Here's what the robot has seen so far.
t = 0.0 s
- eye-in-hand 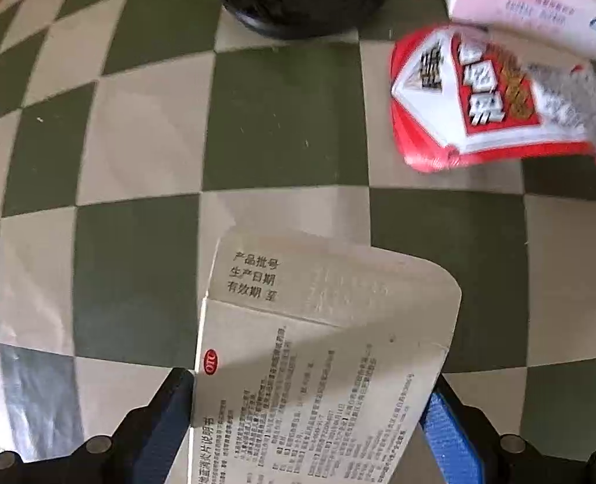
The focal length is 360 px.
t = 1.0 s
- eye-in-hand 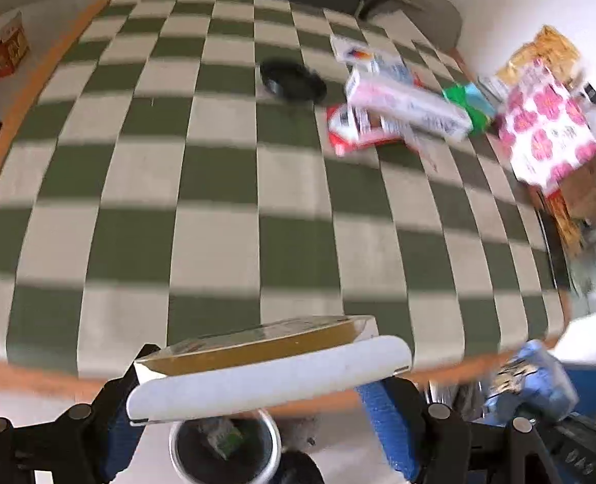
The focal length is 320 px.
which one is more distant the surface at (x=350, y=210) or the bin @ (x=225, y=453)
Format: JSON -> {"estimate": "bin @ (x=225, y=453)"}
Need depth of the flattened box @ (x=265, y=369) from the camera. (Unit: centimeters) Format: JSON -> {"estimate_cm": 7.2}
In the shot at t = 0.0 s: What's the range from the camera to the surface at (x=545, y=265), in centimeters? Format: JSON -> {"estimate_cm": 15.9}
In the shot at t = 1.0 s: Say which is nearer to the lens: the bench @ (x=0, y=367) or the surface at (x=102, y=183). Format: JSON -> {"estimate": "bench @ (x=0, y=367)"}
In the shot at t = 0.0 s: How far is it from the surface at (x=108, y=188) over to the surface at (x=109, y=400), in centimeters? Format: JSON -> {"estimate_cm": 12.7}
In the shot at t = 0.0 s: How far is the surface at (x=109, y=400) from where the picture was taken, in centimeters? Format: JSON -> {"estimate_cm": 17.4}
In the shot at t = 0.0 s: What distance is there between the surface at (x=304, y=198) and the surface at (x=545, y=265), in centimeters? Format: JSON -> {"estimate_cm": 13.6}
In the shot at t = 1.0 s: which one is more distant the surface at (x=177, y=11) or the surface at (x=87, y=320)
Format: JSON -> {"estimate": "surface at (x=177, y=11)"}
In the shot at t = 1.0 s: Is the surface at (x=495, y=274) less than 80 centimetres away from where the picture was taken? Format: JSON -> {"estimate": true}
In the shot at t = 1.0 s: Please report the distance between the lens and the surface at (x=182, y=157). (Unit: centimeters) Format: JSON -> {"estimate_cm": 30.1}
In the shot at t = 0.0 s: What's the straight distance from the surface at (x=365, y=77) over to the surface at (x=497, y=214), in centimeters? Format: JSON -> {"estimate_cm": 10.3}
